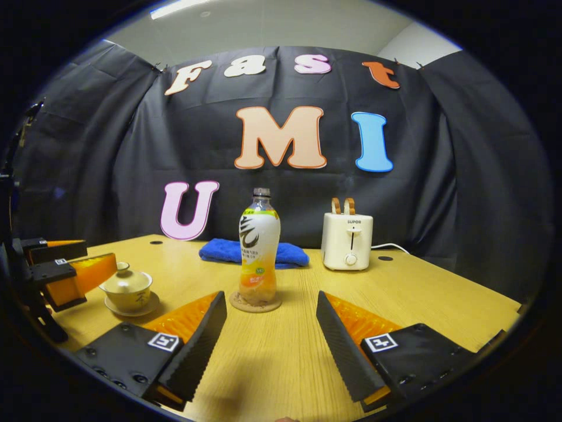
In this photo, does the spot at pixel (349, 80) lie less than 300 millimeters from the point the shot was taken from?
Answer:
nope
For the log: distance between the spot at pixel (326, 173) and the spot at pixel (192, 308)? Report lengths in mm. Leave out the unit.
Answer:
732
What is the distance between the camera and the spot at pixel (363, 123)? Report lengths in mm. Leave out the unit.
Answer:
703
